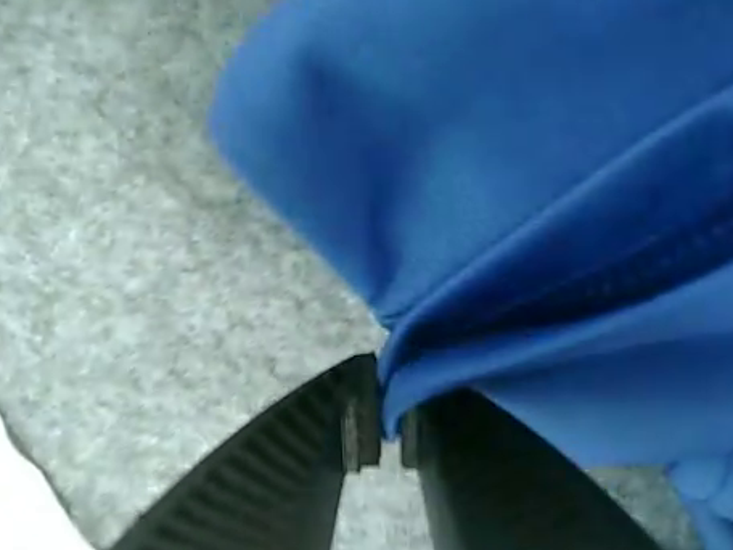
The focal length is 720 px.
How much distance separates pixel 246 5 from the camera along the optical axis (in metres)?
0.121

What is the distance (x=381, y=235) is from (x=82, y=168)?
55 millimetres

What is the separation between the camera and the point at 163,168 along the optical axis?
5.26 inches

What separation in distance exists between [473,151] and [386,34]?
24 millimetres

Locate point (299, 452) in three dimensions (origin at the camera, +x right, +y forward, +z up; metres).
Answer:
(-0.010, 0.107, -0.026)

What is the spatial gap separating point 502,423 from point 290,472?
0.034m

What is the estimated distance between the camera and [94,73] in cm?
12.7

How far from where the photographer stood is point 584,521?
3.50 inches

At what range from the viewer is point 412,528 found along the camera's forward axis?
0.545 ft

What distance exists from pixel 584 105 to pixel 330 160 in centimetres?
4.2

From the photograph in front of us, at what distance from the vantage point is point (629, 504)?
0.526ft

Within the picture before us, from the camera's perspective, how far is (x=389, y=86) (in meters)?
0.115

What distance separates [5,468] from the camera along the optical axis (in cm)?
16.1

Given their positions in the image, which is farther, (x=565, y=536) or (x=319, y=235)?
(x=319, y=235)

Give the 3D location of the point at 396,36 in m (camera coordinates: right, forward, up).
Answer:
(0.005, 0.111, 0.037)

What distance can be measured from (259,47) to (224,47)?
0.011 metres

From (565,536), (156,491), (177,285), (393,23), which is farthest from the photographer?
(156,491)

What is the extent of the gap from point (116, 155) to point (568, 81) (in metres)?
0.080

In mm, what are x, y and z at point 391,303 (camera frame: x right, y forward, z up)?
(4, 130, -5)

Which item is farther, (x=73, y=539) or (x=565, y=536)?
(x=73, y=539)

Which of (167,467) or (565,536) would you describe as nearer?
(565,536)

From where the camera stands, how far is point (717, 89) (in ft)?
0.362

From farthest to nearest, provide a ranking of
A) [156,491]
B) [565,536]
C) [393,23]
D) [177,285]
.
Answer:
[156,491] → [177,285] → [393,23] → [565,536]
